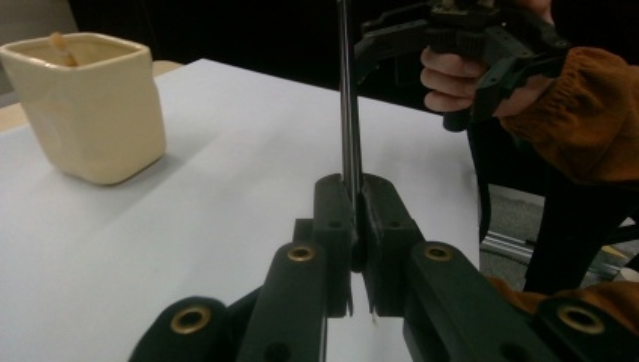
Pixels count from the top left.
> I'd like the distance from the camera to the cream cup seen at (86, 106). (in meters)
0.246 m.
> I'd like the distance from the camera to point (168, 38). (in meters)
1.136 m.
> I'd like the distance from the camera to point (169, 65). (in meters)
0.615 m.
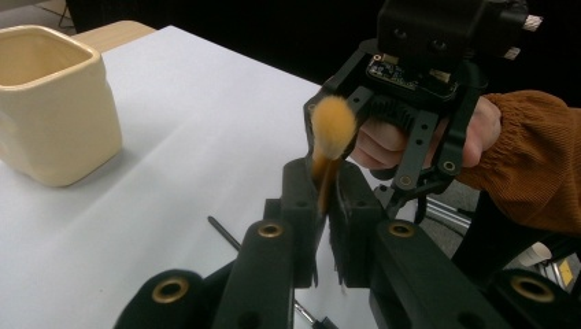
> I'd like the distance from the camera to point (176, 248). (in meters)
0.259 m.
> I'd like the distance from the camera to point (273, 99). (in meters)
0.453 m.
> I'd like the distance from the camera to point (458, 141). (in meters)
0.150 m.
